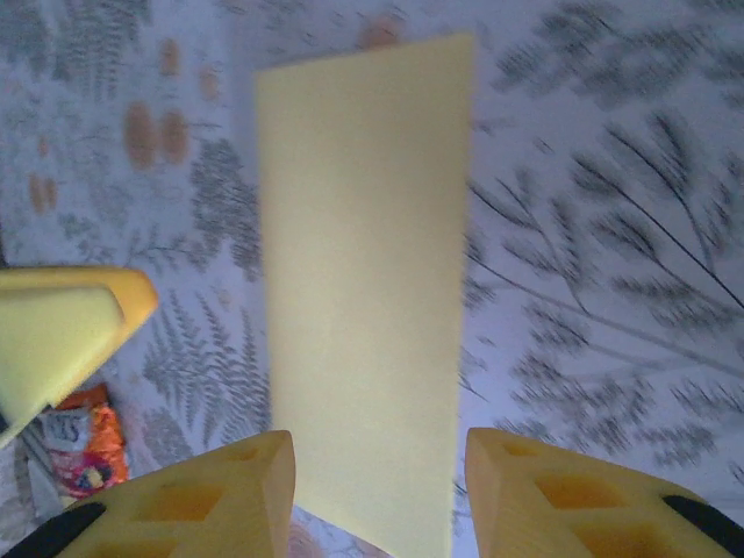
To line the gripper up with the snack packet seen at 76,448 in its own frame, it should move 9.3 in to the left and 7.9 in down.
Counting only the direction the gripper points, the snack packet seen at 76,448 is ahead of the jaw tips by 7.8 in.
